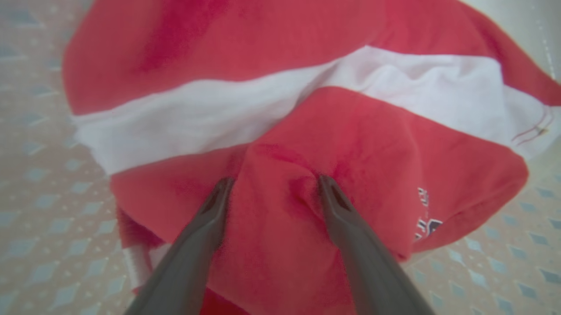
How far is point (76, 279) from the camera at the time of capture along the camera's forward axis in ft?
0.330

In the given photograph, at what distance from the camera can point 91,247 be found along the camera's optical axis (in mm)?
113

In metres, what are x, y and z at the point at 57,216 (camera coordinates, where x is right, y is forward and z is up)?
(-0.118, 0.106, -0.026)

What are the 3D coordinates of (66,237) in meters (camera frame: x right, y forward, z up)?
(-0.113, 0.106, -0.037)

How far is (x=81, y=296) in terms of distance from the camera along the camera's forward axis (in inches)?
3.88

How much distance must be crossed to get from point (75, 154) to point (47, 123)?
0.022 m

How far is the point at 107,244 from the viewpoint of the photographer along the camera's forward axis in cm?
12.0

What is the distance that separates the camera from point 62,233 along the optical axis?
0.105 meters

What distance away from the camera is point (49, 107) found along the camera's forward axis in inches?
3.90

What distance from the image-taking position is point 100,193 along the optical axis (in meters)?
0.127

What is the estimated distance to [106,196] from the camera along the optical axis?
5.09 inches

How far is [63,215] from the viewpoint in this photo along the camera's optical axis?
4.28 inches

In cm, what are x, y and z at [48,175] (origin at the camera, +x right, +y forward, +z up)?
(-12.3, 10.6, -0.5)
